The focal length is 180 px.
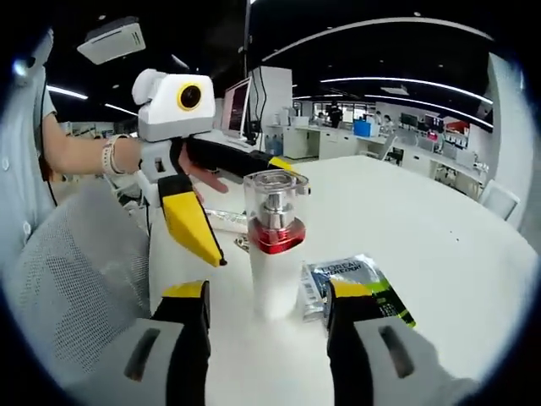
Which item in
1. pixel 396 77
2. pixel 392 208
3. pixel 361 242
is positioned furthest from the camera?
pixel 396 77

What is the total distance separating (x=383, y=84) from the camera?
353.4 centimetres

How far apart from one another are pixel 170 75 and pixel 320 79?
5.762m

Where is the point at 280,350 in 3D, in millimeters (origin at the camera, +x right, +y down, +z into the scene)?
(12, 157, 141)

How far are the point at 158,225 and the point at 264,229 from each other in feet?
1.165

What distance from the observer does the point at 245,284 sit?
0.229 metres

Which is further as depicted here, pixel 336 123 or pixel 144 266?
pixel 336 123

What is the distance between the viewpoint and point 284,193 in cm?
10.7

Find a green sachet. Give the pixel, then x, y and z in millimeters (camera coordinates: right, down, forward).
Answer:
(383, 290), at (161, 123, 189)

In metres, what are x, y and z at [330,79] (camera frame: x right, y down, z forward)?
(1.817, -3.656, 4.130)

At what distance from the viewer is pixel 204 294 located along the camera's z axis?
0.086 metres

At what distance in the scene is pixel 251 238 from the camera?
131 mm

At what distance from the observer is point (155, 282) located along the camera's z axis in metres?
0.215

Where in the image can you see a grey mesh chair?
[76,279]

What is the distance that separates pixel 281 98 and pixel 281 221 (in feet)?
15.657

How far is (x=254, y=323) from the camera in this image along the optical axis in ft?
0.570

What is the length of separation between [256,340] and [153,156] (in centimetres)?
21.2

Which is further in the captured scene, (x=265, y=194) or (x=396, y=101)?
(x=396, y=101)

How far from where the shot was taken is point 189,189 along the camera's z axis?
10.7 centimetres
